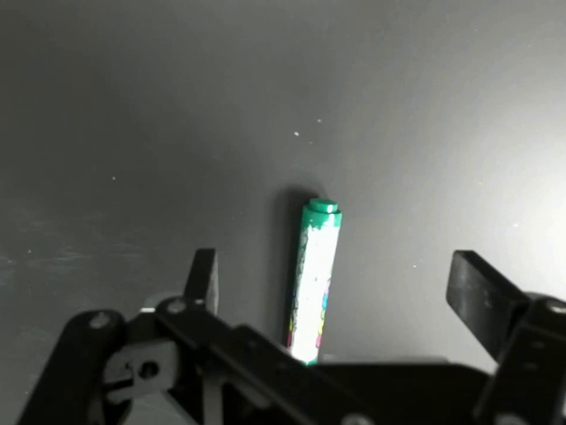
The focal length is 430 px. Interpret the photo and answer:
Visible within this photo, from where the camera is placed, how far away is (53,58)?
0.202 m

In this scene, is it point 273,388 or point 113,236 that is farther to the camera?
point 113,236

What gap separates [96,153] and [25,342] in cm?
11.7

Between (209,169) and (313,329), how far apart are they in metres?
0.101

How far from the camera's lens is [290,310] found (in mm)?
237

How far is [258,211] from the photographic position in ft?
0.757

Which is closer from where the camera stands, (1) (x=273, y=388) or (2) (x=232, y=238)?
(1) (x=273, y=388)

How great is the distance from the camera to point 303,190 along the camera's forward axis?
0.231 metres

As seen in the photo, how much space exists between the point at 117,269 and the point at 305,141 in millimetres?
122

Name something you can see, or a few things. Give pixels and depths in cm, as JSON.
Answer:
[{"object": "marker", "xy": [314, 280], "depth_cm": 22.4}]

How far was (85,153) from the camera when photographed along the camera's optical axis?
214 mm

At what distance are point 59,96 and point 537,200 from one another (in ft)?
0.840

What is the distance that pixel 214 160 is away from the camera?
8.74 inches

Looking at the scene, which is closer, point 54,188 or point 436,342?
point 54,188

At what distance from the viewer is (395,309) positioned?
0.253 meters

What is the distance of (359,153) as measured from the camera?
229 mm

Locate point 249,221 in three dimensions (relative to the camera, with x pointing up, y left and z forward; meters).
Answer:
(-0.005, 0.018, 0.232)

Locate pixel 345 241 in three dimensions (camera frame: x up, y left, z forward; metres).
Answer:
(-0.016, -0.034, 0.240)
